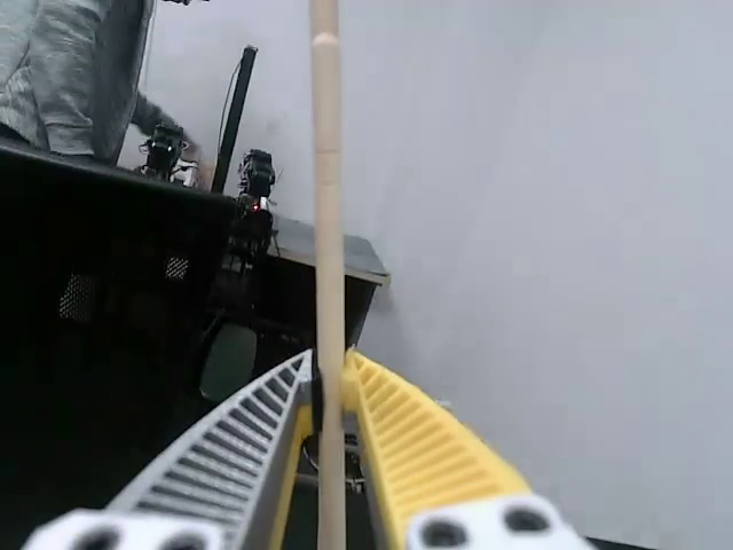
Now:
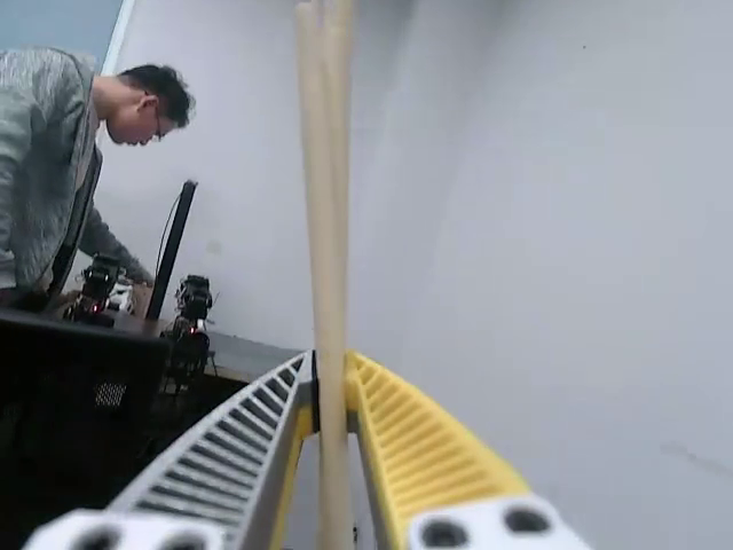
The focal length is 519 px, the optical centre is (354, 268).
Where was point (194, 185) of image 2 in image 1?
[254, 51]
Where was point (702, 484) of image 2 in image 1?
out of view
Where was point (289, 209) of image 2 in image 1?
[353, 79]
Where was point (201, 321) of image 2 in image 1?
[264, 199]
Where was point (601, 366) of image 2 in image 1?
[699, 252]
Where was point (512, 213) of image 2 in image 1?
[611, 80]
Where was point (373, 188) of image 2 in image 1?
[447, 55]
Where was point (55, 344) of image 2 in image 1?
[123, 196]
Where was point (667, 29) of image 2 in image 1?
out of view
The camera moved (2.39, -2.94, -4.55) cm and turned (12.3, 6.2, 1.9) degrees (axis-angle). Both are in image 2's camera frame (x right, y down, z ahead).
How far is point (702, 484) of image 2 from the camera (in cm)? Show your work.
Same point in image 1: out of view, so can't triangulate
Depth ≈ 72.8 cm
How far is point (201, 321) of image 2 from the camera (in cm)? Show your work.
Same point in image 1: (264, 199)
Lens distortion: small
Without the rotation = (264, 199) rotated by (-12.3, -6.2, -1.9) degrees = (205, 315)
Disparity in y = 315 − 321 = -6 px, too small to triangulate
Depth ≈ 129.7 cm
